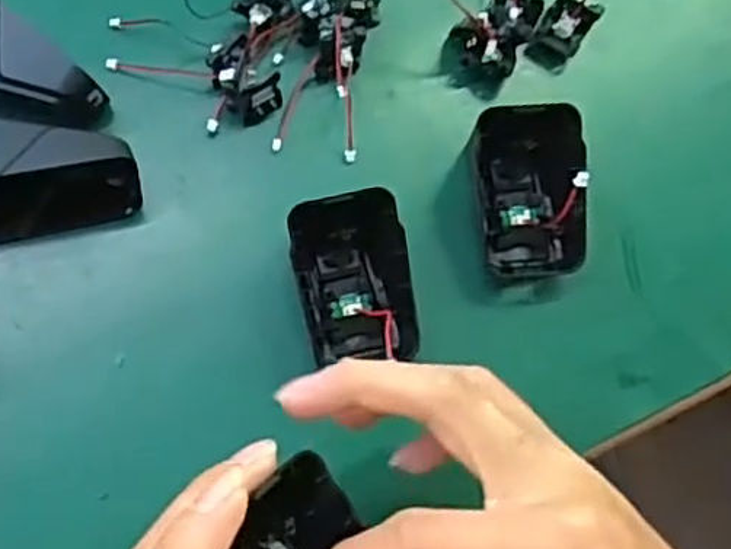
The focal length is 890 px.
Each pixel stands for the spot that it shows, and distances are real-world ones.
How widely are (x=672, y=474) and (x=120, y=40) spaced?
94.0 centimetres

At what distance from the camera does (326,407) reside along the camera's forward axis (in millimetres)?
290

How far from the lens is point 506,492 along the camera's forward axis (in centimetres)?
27.8

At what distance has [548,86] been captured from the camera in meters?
0.43

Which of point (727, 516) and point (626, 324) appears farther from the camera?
point (727, 516)

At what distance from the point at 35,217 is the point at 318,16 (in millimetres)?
154

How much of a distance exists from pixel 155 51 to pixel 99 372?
0.15m

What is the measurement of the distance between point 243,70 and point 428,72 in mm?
94

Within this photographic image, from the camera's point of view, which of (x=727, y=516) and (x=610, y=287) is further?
(x=727, y=516)

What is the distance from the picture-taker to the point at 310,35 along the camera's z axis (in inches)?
15.55

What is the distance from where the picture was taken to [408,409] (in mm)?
285

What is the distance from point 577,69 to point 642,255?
93 mm

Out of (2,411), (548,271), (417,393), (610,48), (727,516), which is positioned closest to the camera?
(417,393)

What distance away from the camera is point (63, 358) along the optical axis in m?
0.35

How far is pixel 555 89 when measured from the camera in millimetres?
427

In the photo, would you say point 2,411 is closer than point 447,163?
Yes

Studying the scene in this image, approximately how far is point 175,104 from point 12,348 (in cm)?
12.8

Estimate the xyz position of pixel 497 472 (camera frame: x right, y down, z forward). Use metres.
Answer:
(0.037, 0.057, 0.280)

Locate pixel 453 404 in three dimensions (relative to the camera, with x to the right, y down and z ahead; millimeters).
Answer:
(25, 38, 283)

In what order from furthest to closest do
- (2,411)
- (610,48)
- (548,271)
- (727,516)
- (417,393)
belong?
(727,516) > (610,48) > (548,271) > (2,411) > (417,393)

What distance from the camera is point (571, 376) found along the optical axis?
39.0 centimetres

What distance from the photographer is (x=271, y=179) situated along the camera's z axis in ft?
1.26

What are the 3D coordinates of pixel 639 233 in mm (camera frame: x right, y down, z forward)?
(118, -19, 411)
